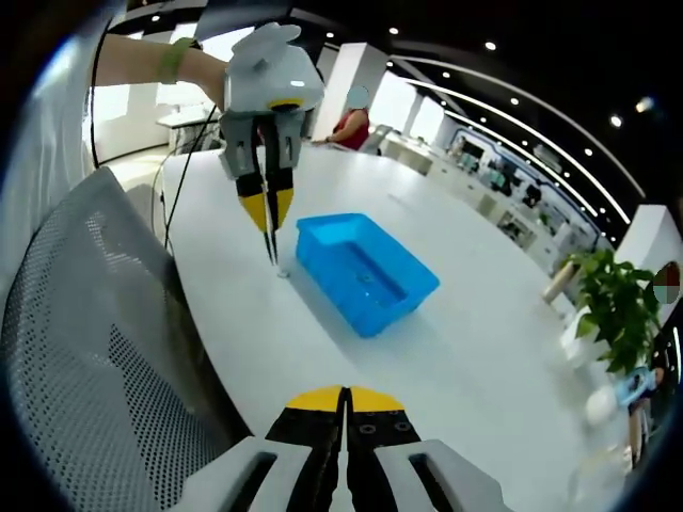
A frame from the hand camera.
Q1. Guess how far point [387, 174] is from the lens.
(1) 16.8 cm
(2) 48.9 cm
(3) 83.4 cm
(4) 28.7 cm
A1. (3) 83.4 cm

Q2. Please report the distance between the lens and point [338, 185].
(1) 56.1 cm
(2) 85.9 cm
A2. (1) 56.1 cm

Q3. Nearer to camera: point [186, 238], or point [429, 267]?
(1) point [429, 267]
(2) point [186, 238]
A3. (2) point [186, 238]

